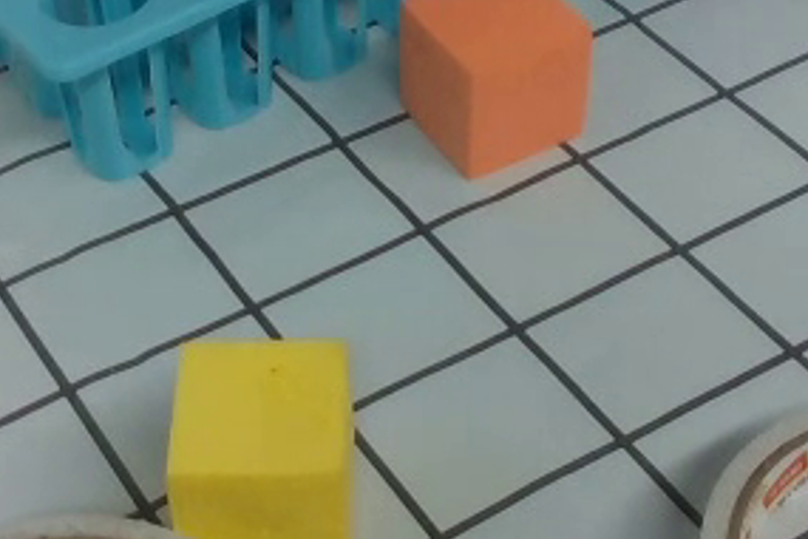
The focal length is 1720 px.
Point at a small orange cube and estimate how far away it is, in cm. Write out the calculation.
Location: (497, 55)
Opposite edges: (403, 103), (590, 28)
Apparent span = sqrt((590 - 403)**2 + (103 - 28)**2) = 201 px
Physical span ~ 5.2 cm
Depth = focal length * physical span / apparent span = 1720 * 5.2 / 201 = 44.5 cm
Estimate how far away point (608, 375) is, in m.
0.381
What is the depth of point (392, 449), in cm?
36.8
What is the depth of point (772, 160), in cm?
43.1
